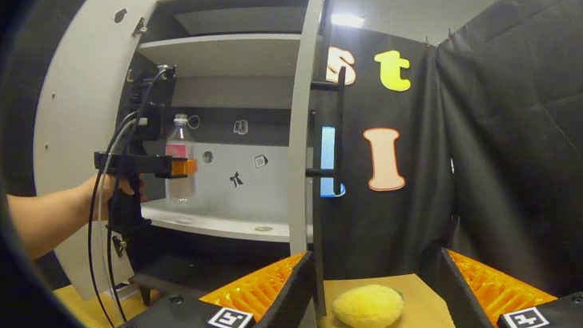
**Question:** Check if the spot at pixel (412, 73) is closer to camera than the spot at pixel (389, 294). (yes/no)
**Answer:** No.

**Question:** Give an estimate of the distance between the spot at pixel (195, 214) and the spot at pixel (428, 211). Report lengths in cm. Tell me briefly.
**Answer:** Just about 91.3 cm.

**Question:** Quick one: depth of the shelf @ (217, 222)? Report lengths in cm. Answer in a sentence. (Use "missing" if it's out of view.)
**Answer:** It's roughly 61.6 cm from the lens.

